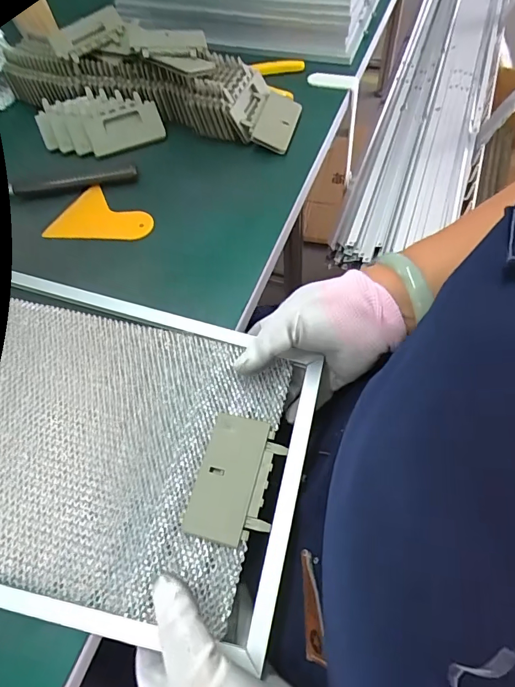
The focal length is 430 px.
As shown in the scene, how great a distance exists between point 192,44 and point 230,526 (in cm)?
49.3

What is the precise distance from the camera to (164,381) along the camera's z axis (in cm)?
34.4

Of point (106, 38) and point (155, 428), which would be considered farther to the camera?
point (106, 38)

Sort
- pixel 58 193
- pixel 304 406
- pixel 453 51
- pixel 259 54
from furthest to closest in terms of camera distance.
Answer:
pixel 453 51 → pixel 259 54 → pixel 58 193 → pixel 304 406

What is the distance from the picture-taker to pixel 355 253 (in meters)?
0.586

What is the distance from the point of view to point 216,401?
331 millimetres

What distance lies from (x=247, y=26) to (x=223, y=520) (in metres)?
0.609

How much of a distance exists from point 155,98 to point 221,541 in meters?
0.479

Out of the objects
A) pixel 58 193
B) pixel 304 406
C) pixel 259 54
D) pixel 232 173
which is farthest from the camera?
pixel 259 54

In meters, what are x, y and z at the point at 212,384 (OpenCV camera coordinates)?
(-0.036, 0.032, 0.338)

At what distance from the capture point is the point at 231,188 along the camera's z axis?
55.1 centimetres

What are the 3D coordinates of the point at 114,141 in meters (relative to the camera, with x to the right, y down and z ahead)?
(-0.171, -0.242, 0.511)

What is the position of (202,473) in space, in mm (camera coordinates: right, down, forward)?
(-39, 91, 300)

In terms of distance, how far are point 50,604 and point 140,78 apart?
0.518 metres

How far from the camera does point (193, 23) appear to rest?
607 millimetres

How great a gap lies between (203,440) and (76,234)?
26.2 centimetres

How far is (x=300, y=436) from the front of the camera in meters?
0.331

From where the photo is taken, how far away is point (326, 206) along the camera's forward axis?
4.689 feet

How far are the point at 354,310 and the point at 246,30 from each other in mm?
491

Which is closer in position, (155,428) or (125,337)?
(155,428)

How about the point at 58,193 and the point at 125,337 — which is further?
the point at 58,193

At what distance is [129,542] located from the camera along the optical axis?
0.285 meters

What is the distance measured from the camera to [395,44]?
5.195 ft
